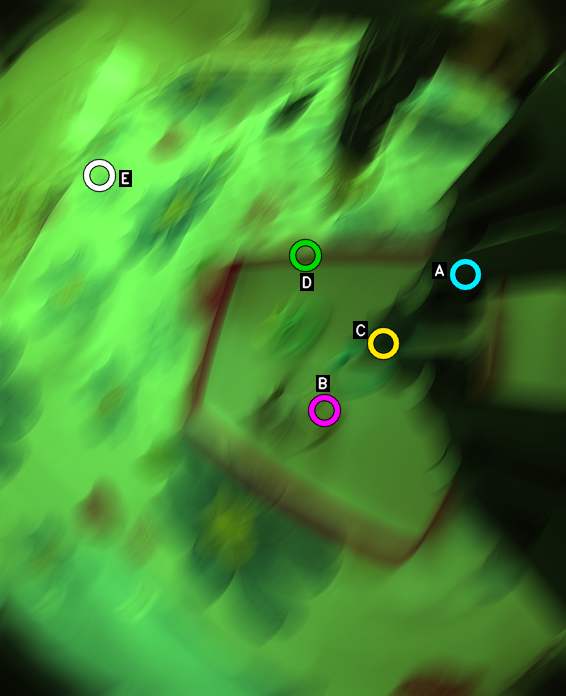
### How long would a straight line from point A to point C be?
About 2.1 in apart.

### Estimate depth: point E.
16.8 in or so.

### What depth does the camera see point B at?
Roughly 7.8 in from the viewpoint.

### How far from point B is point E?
It comes to 28.8 in.

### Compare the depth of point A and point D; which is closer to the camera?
Closer: point A

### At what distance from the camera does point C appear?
4.3 in, roughly.

